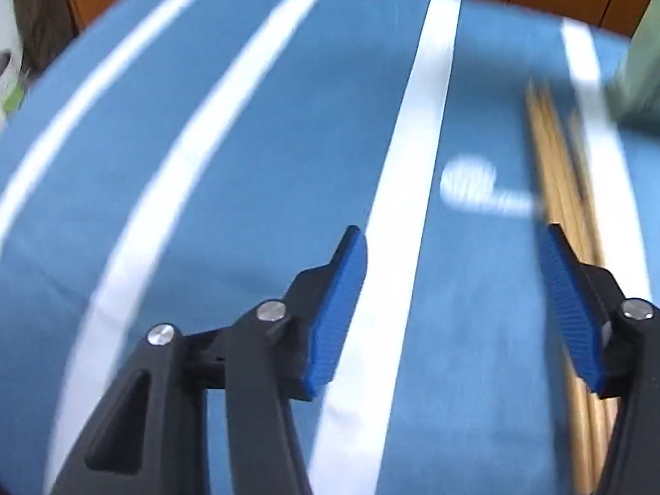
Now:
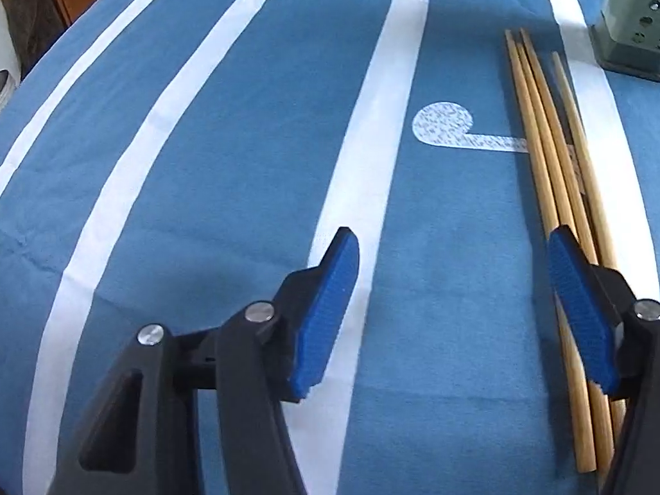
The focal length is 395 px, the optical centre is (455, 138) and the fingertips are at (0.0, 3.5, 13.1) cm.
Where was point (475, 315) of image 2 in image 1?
[494, 361]
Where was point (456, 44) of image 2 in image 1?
[480, 95]
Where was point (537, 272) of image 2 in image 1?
[549, 324]
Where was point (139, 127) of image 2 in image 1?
[164, 156]
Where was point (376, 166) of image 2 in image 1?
[406, 218]
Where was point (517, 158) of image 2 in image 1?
[534, 214]
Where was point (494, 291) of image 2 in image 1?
[511, 340]
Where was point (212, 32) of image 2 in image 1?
[240, 61]
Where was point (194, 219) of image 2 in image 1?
[228, 261]
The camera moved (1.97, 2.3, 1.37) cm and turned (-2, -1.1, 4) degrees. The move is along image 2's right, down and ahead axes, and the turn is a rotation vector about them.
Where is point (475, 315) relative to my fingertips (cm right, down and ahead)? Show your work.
Match in image 1: (494, 361)
Lens distortion: too large to triangulate
Depth by eye: about 14.8 cm
Right of the camera: about 0.8 cm
Down from the camera: about 7.2 cm
Offset = (right, down, depth) - fingertips = (0.8, 7.2, 14.8) - (0.0, 3.5, 13.1) = (0.8, 3.7, 1.7) cm
Between the fingers? no
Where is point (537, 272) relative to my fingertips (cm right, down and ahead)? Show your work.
Match in image 1: (549, 324)
Lens distortion: too large to triangulate
Depth by eye: about 16.4 cm
Right of the camera: about 3.6 cm
Down from the camera: about 5.9 cm
Offset = (right, down, depth) - fingertips = (3.6, 5.9, 16.4) - (0.0, 3.5, 13.1) = (3.6, 2.4, 3.3) cm
Between the fingers? no
